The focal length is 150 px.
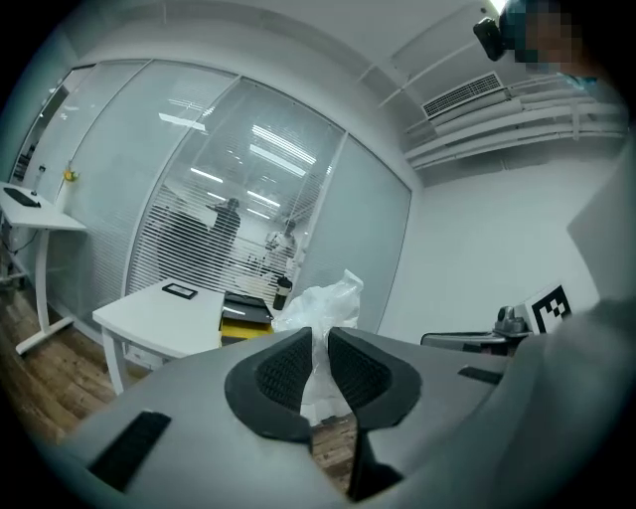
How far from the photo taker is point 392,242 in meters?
1.459

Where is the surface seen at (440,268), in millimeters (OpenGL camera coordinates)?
(1167, -139, -1202)

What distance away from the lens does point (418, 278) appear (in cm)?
133.4

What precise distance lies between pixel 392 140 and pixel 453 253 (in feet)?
4.750

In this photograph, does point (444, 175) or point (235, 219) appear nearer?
point (235, 219)

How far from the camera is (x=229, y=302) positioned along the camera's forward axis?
0.566 meters

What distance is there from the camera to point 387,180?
141.0 cm

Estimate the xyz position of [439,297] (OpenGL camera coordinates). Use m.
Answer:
(1.094, -0.393, -1.114)

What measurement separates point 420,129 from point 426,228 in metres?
1.339

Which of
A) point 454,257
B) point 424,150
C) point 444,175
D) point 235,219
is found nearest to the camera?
point 235,219

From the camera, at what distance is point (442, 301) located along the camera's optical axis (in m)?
1.078

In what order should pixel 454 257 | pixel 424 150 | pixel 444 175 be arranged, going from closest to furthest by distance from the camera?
pixel 454 257 < pixel 424 150 < pixel 444 175

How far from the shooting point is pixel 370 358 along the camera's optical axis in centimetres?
6.0

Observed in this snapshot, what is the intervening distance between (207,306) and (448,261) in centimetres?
184.7

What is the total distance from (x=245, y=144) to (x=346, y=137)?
87.3cm

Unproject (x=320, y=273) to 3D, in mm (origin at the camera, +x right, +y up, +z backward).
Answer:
(12, -145, -1105)

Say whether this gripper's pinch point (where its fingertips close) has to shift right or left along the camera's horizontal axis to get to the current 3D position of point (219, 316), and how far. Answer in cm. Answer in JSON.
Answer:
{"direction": "left", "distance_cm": 42.7}

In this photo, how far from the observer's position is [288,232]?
0.993 m

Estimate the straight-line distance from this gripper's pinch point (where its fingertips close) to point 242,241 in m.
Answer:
0.902

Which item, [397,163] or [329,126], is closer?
[329,126]

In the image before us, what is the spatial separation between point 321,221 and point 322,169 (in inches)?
16.53

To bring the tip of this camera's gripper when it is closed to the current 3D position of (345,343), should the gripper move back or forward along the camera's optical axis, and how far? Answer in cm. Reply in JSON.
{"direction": "back", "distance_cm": 2.9}

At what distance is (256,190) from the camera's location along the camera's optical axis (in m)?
0.882

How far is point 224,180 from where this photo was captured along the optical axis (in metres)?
0.786

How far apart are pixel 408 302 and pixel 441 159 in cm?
169.3

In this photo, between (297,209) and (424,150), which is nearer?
(297,209)

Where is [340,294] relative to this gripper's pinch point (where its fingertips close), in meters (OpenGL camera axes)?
(0.009, 0.021, -0.005)
